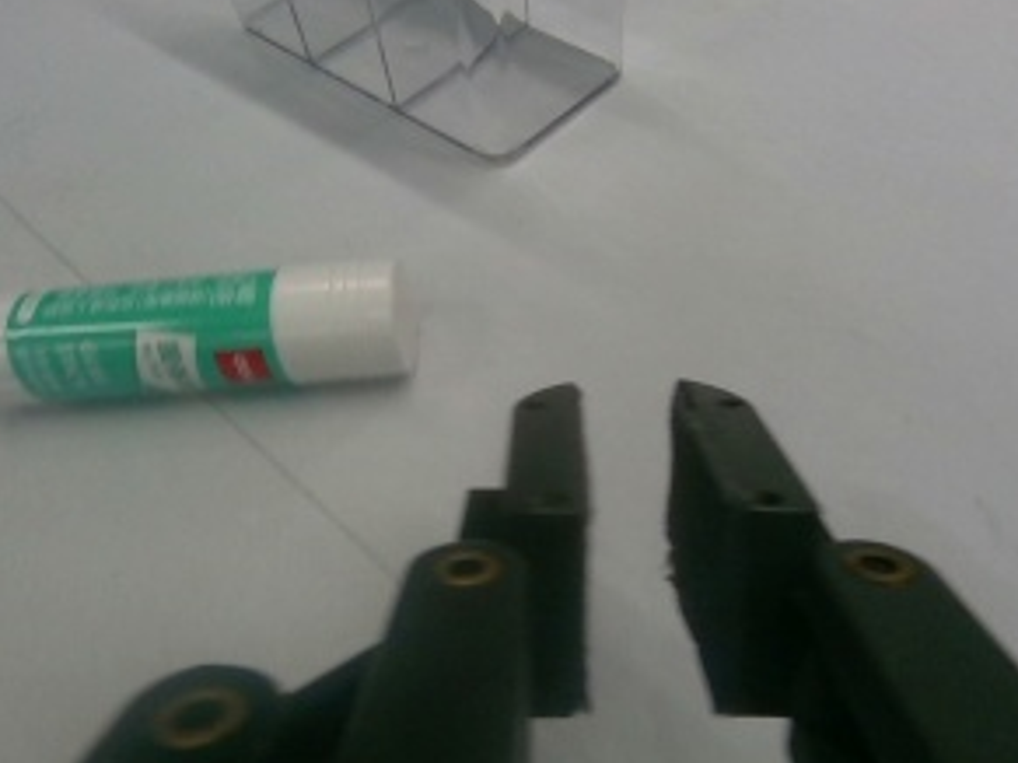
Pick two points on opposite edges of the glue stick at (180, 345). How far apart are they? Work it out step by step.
True size: about 2.5 cm
Endpoints: (175, 279), (184, 394)
Apparent size = sqrt((184 - 175)^2 + (394 - 279)^2) = 115 px
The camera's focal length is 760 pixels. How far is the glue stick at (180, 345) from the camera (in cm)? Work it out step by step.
Depth = focal length * true size / apparent size = 760 * 2.5 / 115 = 16.5 cm
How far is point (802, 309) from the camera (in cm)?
18.2
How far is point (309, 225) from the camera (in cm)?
20.6
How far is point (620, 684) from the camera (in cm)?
13.6
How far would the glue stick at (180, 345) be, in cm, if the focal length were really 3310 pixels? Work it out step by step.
Depth = focal length * true size / apparent size = 3310 * 2.5 / 115 = 72.0 cm
